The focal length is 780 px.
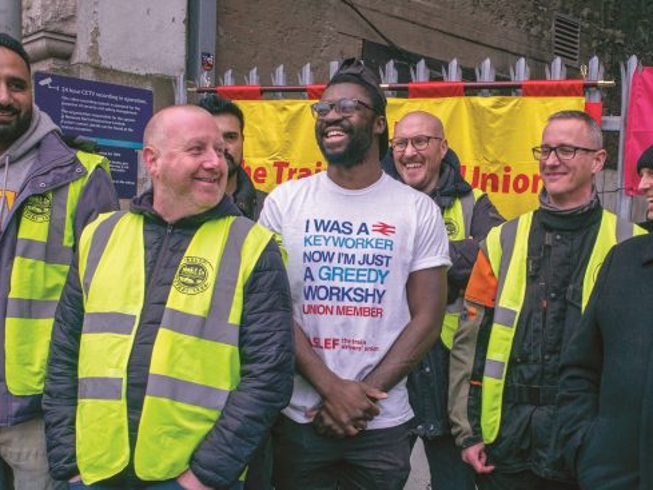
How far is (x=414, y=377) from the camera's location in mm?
3455

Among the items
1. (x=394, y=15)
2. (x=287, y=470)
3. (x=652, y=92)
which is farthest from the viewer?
(x=394, y=15)

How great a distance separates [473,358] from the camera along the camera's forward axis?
3072 millimetres

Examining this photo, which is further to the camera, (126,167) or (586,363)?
(126,167)

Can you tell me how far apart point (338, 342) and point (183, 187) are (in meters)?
0.79

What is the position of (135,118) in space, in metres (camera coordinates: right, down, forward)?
(-1.43, -0.95, 5.98)

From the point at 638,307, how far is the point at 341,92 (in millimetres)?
1346

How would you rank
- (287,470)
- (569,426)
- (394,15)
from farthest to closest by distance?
(394,15) → (287,470) → (569,426)

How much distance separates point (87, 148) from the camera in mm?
3327

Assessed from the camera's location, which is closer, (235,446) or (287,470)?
(235,446)

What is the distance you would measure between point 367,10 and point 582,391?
6858 mm

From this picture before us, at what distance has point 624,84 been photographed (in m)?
5.02

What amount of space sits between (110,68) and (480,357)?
4.24 meters

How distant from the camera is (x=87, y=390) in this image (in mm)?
2483

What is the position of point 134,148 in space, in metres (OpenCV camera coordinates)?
(-1.40, -0.70, 5.83)

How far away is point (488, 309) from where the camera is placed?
120 inches

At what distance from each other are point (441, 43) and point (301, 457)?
7342 mm

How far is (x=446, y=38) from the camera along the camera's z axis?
30.7 feet

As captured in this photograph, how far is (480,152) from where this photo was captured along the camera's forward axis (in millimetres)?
5491

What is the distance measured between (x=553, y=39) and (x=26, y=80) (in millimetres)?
8887

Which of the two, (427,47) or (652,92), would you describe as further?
(427,47)

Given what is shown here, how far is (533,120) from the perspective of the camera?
522 cm

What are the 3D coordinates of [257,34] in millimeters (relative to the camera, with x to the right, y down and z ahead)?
(-659, -2017, 7535)
